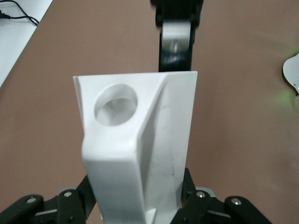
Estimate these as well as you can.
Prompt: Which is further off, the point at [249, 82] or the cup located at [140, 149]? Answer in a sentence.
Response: Checking the point at [249, 82] against the cup located at [140, 149], the farther from the camera turns out to be the point at [249, 82].

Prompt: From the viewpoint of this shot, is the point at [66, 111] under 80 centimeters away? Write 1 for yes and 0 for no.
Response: 1

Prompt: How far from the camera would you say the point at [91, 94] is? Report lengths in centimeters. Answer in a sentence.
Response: Looking through the camera, the point at [91, 94] is about 12.1 centimeters away.

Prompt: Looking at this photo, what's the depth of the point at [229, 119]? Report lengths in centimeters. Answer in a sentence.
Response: In this image, the depth of the point at [229, 119] is roughly 59.7 centimeters.

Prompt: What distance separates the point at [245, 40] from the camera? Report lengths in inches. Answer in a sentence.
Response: Along the camera's viewing axis, the point at [245, 40] is 27.8 inches out.

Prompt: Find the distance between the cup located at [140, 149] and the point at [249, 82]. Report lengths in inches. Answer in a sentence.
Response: The direct distance between the cup located at [140, 149] and the point at [249, 82] works out to 26.0 inches.

